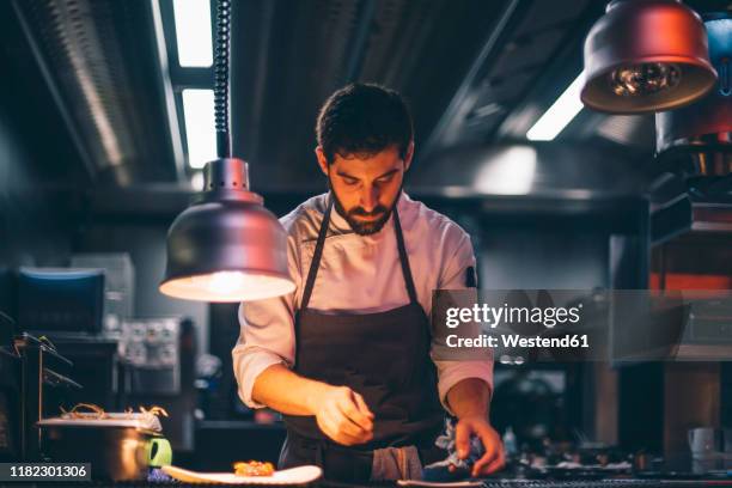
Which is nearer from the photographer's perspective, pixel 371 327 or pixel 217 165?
pixel 217 165

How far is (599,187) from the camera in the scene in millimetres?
7547

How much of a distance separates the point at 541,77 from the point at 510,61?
449mm

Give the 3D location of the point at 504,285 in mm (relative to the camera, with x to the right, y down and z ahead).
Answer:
(1188, 355, 8242)

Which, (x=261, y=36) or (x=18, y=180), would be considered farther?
(x=18, y=180)

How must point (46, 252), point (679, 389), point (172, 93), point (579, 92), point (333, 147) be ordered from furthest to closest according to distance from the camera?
point (46, 252) > point (172, 93) > point (679, 389) > point (579, 92) > point (333, 147)

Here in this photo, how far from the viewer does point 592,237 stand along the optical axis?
8.38 metres

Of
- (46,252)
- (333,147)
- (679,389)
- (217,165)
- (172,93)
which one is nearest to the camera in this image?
(217,165)

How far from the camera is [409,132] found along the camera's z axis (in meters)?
2.00

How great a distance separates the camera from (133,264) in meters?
8.12

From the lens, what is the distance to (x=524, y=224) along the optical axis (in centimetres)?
837

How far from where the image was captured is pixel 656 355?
4.00 meters

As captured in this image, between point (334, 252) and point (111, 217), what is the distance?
624 cm

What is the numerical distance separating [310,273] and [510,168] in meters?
5.56

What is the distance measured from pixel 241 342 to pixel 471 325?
494 millimetres

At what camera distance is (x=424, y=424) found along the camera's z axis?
2.01 metres

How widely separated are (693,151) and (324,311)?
1.31 m

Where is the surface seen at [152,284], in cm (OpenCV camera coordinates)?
(-181, 34, 812)

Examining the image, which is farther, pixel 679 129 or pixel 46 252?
pixel 46 252

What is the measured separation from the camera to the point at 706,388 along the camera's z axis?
4.02 meters

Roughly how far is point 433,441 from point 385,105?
715mm

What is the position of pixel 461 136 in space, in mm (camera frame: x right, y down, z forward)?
(722, -812, 7273)

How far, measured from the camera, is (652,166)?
747cm
